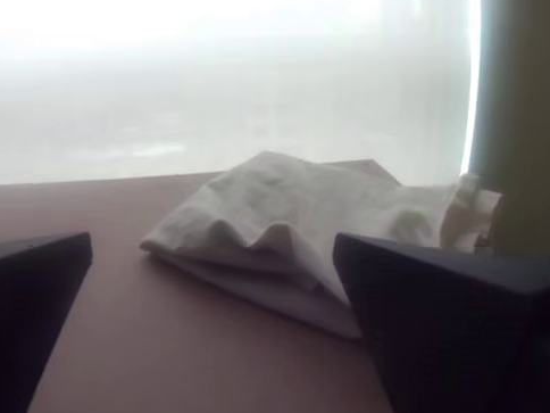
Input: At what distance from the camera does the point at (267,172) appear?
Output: about 41.8 centimetres
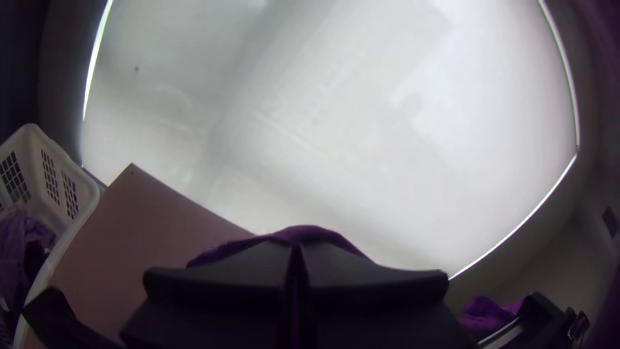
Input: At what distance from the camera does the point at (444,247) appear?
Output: about 76.4 centimetres
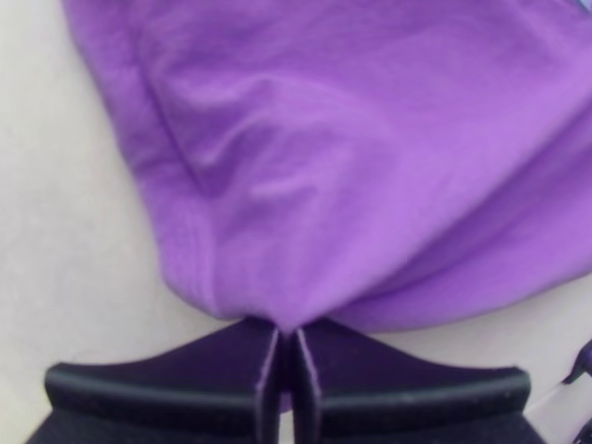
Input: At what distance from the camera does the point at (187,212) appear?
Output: about 12.1 centimetres
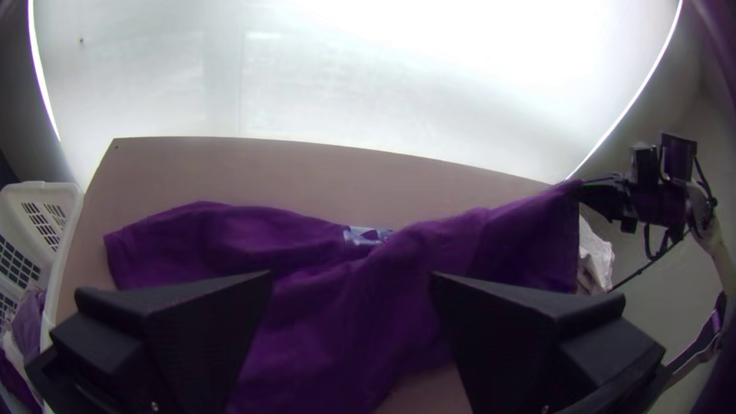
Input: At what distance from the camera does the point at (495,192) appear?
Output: about 53.4 centimetres
